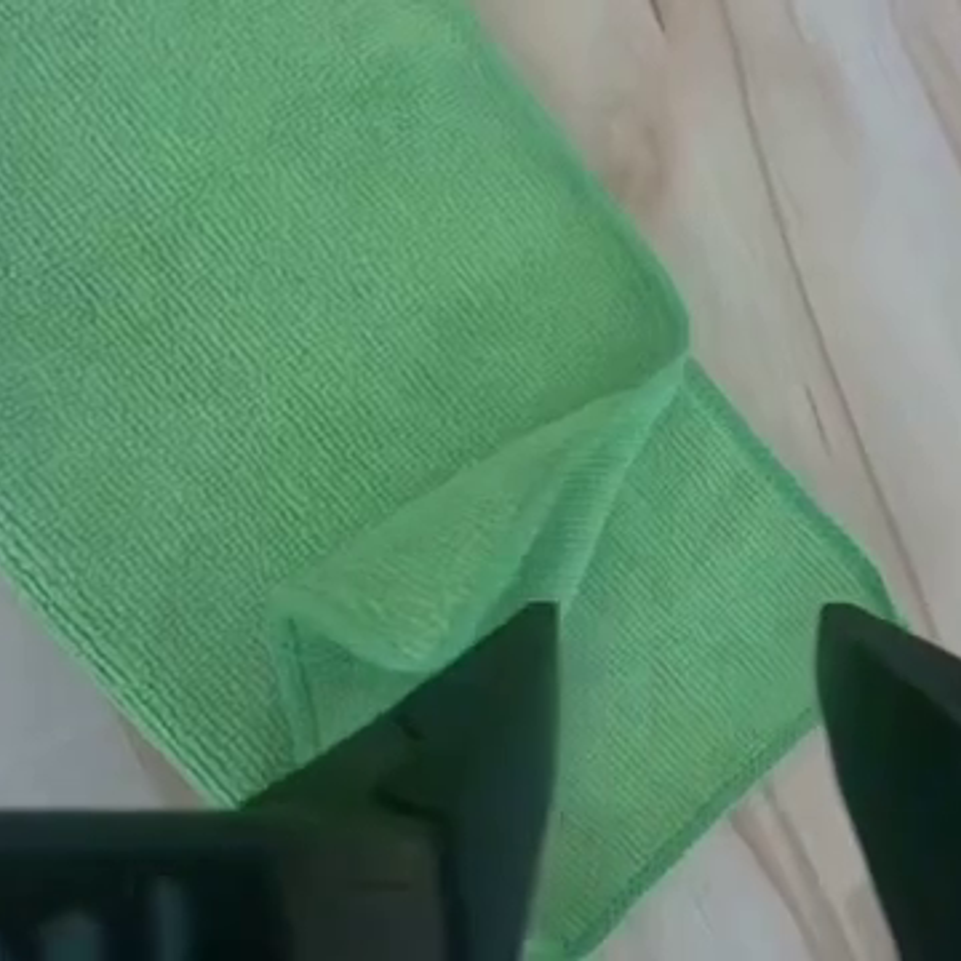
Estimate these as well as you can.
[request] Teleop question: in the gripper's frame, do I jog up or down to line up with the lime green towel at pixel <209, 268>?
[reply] up
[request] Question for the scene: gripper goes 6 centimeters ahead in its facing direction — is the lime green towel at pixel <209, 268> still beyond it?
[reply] yes
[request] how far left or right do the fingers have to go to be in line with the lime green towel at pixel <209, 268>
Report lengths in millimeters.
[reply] 97 left
